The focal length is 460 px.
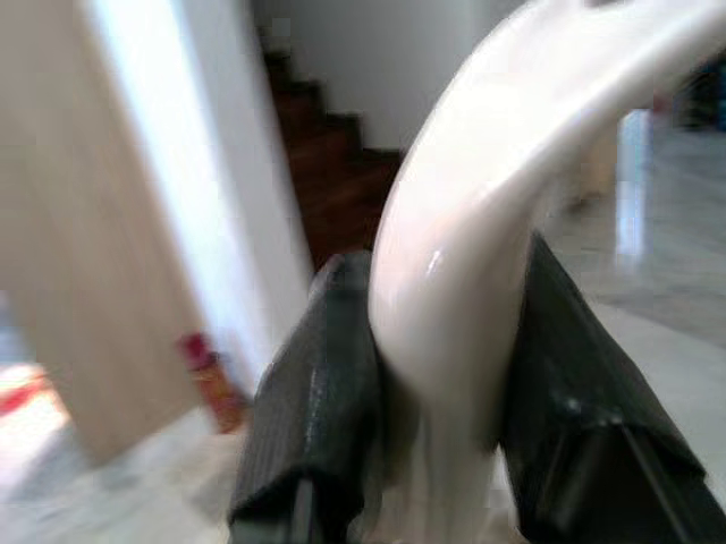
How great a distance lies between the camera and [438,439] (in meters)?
0.068

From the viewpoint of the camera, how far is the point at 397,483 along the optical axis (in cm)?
7.6

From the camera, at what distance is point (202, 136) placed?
2.878 feet

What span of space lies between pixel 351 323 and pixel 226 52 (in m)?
0.944

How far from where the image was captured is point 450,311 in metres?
0.057

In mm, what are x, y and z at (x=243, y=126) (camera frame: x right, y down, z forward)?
(-238, -275, 912)

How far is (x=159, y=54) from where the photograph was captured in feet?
2.893

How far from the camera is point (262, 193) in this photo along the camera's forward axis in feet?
3.160

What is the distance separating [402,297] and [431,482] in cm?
3.6

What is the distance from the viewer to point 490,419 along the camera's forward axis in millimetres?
69

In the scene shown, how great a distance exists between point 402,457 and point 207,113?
2.960 feet

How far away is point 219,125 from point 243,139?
0.054 meters

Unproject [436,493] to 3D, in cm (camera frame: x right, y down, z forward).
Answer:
(1.2, 3.8, 7.7)

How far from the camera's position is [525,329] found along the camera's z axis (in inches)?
2.46

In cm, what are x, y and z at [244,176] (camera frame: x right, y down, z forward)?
(-24.0, -17.9, 93.0)

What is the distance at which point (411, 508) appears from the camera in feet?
0.263
